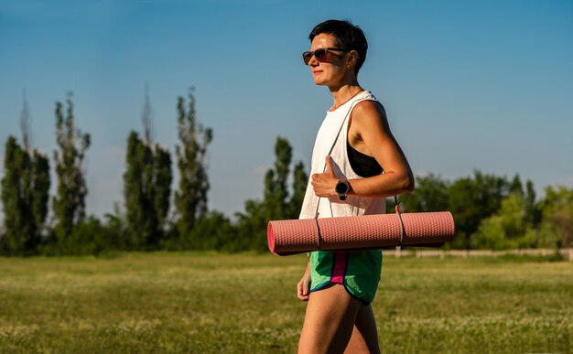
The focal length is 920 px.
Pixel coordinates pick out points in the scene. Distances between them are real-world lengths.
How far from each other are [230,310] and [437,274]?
22.1 meters

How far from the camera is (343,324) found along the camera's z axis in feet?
15.1

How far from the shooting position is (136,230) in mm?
75500

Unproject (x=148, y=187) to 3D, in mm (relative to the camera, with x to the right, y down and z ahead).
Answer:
(-11663, 852, 77625)

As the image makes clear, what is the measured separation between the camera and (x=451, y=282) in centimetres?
3155

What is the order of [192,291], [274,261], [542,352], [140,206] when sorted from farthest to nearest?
[140,206] > [274,261] > [192,291] > [542,352]

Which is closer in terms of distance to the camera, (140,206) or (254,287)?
(254,287)

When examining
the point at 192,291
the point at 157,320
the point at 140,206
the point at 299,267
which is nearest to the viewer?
the point at 157,320

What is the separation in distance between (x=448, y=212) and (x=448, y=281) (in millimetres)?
28473

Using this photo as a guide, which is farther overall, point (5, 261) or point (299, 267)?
point (5, 261)

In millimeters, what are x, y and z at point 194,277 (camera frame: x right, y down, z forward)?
(-3734, 4087, 37219)

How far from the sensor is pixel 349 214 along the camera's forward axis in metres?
4.59

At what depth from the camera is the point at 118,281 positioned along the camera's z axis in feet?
112

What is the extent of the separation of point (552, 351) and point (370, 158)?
7823 millimetres

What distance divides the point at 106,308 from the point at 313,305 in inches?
639

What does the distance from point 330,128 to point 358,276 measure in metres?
0.77

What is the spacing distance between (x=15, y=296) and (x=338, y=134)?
2176cm

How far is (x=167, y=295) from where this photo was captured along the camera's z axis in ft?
80.7

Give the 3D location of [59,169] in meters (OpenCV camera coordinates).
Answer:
(-19.49, -0.63, 78.56)

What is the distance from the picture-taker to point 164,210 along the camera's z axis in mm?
76875

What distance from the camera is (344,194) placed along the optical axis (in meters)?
4.43

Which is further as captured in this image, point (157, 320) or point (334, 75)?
point (157, 320)

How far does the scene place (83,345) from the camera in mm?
12438
